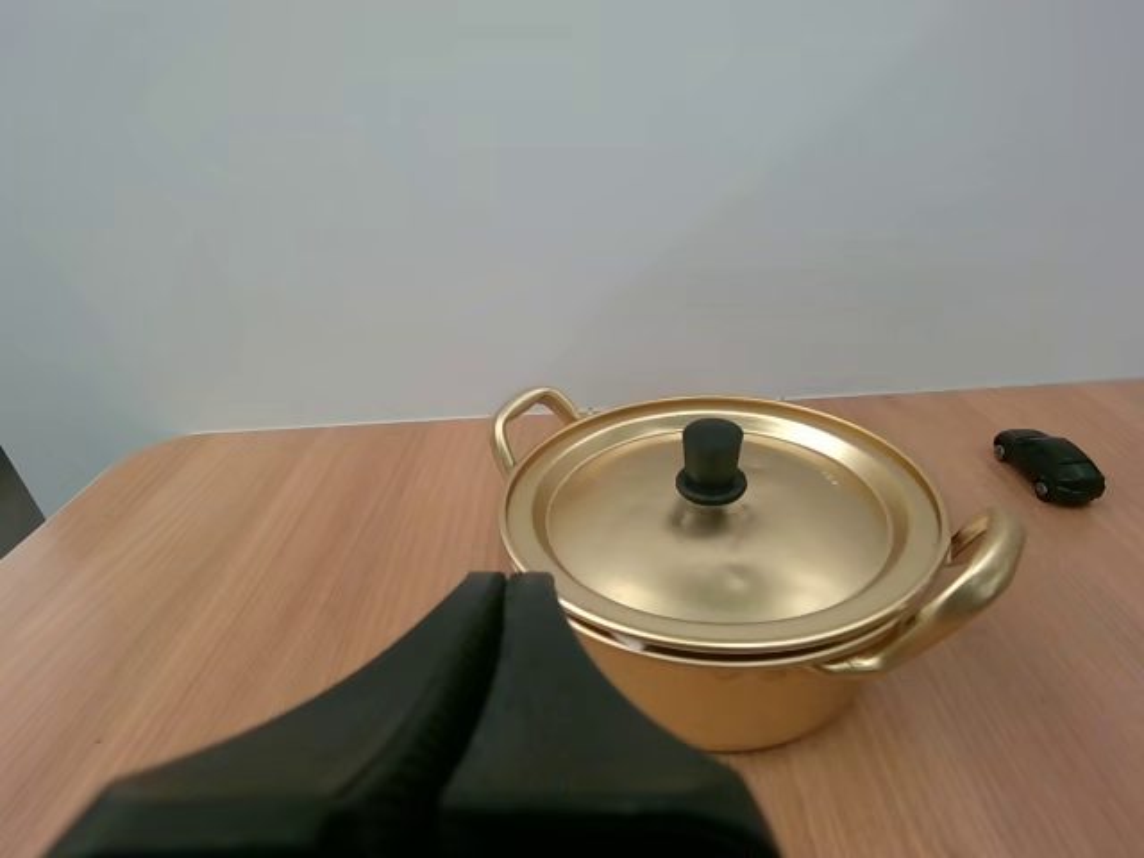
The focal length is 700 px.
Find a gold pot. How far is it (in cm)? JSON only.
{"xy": [749, 687], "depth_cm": 22.0}
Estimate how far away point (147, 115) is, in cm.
41.1
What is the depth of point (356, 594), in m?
0.35
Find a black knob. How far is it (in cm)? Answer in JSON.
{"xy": [712, 462], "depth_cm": 25.8}
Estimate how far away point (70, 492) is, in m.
0.55
